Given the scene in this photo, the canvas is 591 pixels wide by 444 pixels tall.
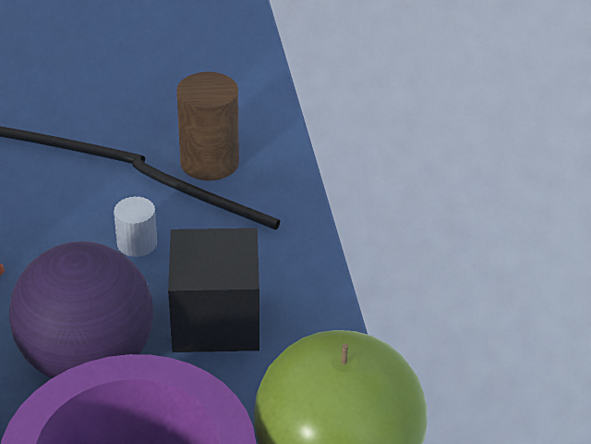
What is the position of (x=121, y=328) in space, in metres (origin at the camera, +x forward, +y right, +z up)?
(0.580, -0.078, -0.048)

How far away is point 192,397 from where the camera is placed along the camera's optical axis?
21.63 inches

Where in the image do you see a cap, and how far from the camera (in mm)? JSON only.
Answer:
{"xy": [136, 226], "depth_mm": 668}

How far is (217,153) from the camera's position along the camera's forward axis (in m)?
0.717

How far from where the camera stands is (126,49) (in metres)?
0.824

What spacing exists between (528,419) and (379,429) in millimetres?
1283

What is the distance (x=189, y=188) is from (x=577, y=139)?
1.612m

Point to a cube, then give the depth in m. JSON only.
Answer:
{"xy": [214, 289], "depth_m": 0.604}

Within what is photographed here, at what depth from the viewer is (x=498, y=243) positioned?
6.645 ft

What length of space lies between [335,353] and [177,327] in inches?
4.27

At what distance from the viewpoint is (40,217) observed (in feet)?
2.307

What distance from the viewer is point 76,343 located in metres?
0.574

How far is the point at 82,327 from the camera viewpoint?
1.877 feet

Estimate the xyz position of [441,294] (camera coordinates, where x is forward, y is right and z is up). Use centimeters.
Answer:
(193.9, 22.0, -10.9)

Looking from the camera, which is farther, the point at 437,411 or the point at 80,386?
the point at 437,411

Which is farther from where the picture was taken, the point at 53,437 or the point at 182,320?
the point at 182,320

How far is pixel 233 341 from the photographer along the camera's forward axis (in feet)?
2.063

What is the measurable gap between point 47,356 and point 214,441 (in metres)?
0.089

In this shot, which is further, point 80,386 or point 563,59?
point 563,59
